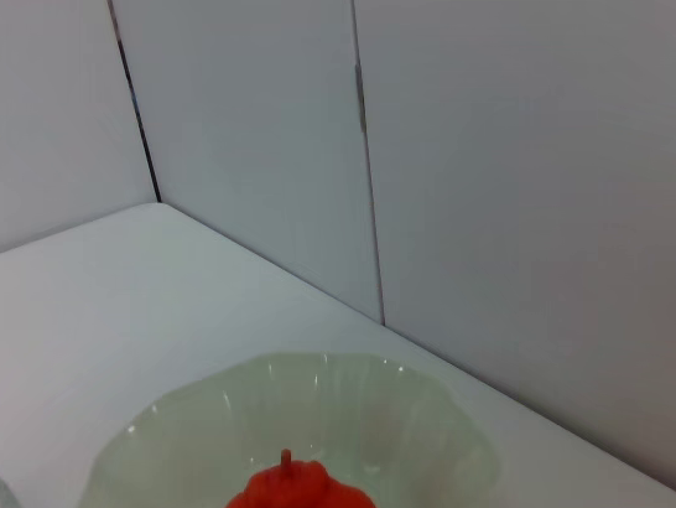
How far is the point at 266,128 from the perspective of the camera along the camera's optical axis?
62.4 centimetres

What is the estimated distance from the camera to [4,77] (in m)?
0.748

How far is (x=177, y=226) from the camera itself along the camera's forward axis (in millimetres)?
816

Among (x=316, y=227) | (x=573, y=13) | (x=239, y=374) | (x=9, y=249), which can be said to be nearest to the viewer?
(x=573, y=13)

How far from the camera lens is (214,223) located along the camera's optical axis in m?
0.787

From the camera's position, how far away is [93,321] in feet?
2.160

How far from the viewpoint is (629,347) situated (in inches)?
15.95

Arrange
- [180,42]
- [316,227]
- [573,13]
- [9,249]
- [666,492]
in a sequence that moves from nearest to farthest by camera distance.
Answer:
[573,13] < [666,492] < [316,227] < [180,42] < [9,249]

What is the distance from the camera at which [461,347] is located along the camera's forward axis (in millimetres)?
527

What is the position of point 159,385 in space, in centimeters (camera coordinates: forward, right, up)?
(56.7, -13.3, -9.8)

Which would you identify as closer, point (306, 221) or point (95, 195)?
point (306, 221)

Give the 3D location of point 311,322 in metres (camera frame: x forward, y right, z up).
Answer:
(0.618, -0.022, -0.057)

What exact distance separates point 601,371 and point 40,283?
53.1 cm

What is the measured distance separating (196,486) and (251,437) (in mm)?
43

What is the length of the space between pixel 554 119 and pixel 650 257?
0.085 meters

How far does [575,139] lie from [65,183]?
60.2 cm

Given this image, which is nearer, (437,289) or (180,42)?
(437,289)

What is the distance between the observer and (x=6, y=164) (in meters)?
0.778

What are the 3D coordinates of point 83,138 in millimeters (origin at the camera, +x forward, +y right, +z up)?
(813, -270, 123)

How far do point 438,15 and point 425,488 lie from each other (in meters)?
0.264

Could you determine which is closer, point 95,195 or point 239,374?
point 239,374

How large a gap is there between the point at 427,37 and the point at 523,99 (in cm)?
7.4

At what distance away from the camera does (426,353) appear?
21.99 inches
